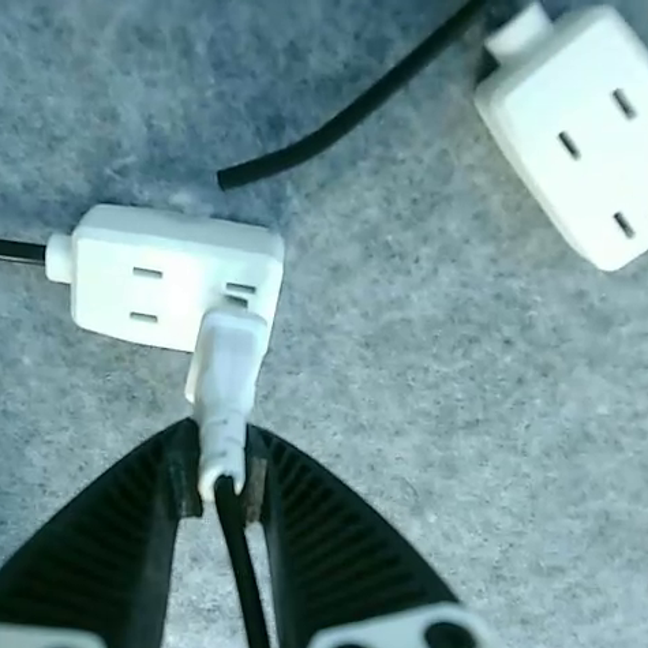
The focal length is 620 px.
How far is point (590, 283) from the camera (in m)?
0.159
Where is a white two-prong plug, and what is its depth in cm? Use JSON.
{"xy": [228, 366], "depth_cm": 12.8}
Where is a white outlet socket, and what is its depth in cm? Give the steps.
Location: (158, 274)
Endpoints: (47, 261), (279, 297)
Span in pixels = sqrt((279 - 47)^2 + (297 - 261)^2) = 235 px
True span ≈ 5.7 cm
Distance = focal length * true span / span in pixels = 620 * 5.7 / 235 = 15.0 cm
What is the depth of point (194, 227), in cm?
14.9
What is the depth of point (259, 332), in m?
0.136
